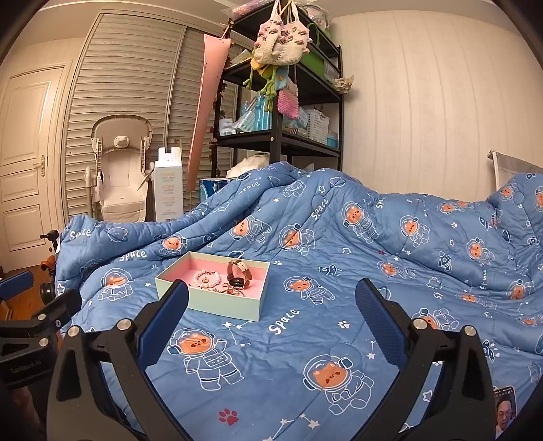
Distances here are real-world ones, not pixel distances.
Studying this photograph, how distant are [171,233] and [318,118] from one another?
1.103 meters

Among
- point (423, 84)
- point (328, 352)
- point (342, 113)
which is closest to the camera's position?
point (328, 352)

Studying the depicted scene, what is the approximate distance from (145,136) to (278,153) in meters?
1.071

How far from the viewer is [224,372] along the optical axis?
208mm

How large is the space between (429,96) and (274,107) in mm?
1122

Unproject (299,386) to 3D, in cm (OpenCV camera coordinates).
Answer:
(3.6, 20.9, 19.7)

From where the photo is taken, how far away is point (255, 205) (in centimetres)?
67.0

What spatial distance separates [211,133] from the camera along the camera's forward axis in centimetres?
121.5

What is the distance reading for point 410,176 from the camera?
1.162 meters

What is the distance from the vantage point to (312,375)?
0.218 m

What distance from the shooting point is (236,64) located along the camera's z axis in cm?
95.8

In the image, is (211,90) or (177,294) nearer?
(177,294)

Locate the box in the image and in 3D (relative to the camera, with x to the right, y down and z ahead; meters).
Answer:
[217,301], at (-0.090, 0.139, 0.325)

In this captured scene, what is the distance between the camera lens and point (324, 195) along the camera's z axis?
606 millimetres

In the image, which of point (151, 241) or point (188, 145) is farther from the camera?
point (188, 145)

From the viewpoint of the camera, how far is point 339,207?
59.7cm

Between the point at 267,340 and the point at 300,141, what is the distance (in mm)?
971

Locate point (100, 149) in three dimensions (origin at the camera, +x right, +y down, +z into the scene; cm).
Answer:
(-114.3, -46.7, 99.3)
